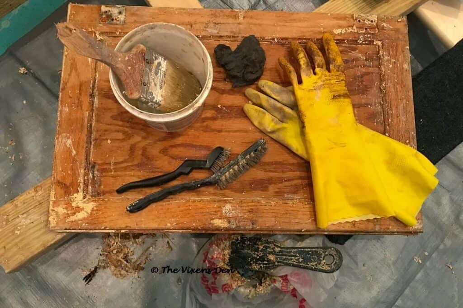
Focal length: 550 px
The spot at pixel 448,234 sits 118.1 cm from the camera.
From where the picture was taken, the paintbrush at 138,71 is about 80.9 cm away.
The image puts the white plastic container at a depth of 88.8 cm.
